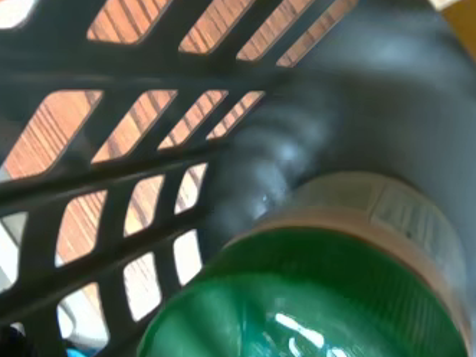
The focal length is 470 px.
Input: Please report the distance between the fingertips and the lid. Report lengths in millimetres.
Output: about 16 mm
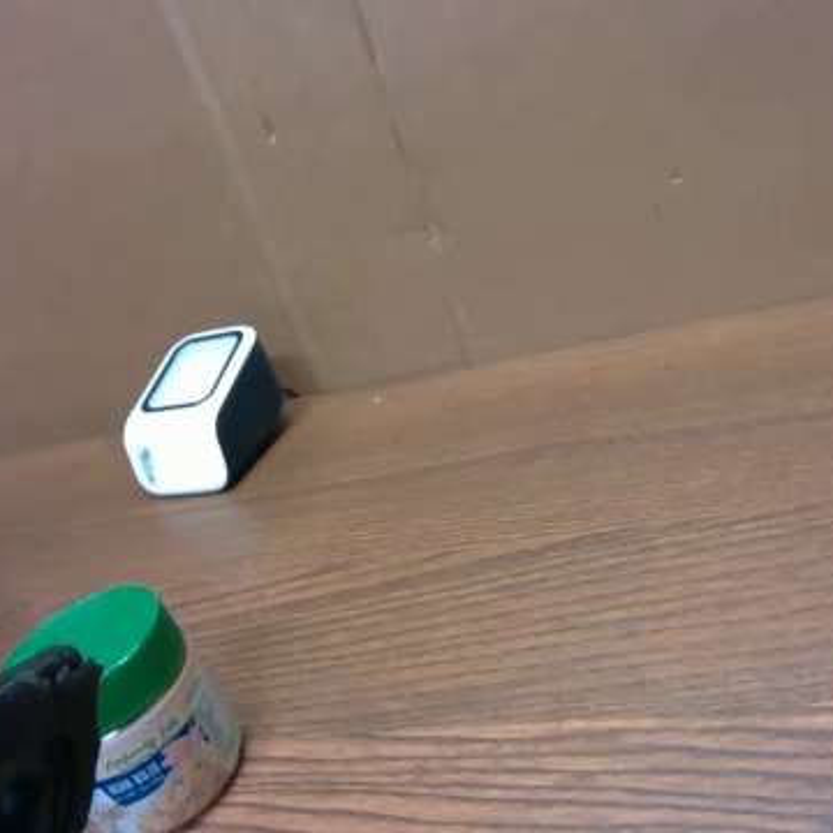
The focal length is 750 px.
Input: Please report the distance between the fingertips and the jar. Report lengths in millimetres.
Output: about 246 mm
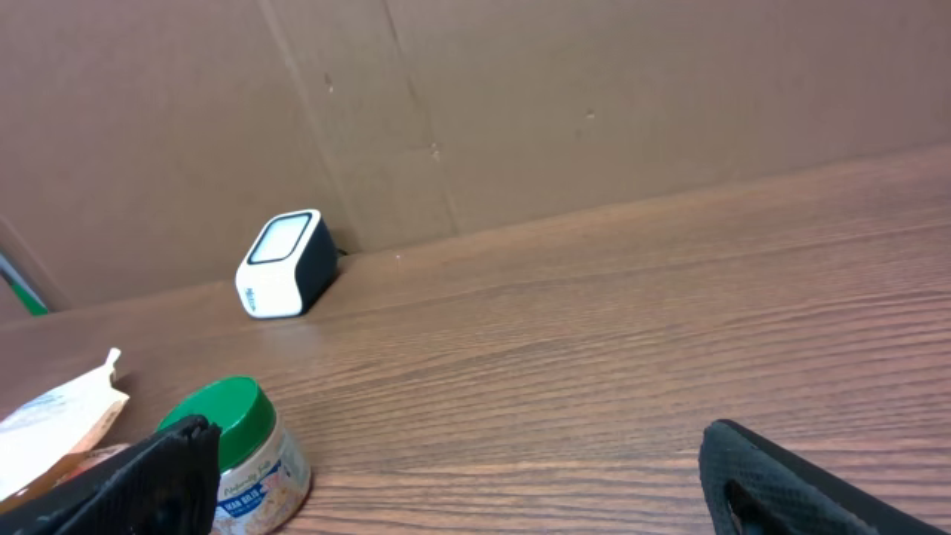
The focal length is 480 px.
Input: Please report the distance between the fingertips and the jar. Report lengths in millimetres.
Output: about 246 mm
